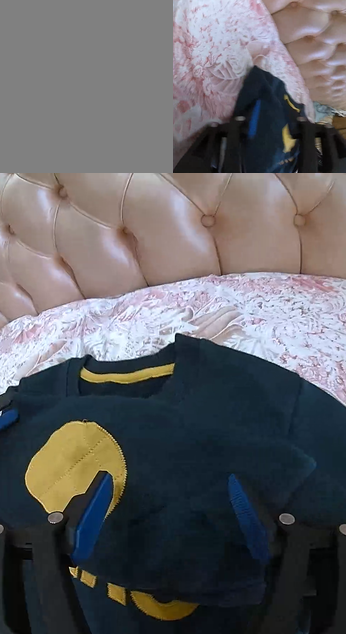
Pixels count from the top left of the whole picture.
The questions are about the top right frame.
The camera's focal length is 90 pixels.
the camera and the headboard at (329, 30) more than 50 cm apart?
No
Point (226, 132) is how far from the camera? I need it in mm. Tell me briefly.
Looking through the camera, point (226, 132) is about 68 mm away.
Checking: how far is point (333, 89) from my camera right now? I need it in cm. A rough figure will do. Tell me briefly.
Measured from the camera, point (333, 89) is 48 cm away.
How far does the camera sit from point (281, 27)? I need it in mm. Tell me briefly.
From the lens, point (281, 27) is about 273 mm away.
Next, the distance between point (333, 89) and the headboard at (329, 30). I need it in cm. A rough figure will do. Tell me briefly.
The Euclidean distance from point (333, 89) to the headboard at (329, 30) measures 44 cm.
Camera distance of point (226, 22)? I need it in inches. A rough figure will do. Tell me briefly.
The distance between the lens and point (226, 22) is 4 in.
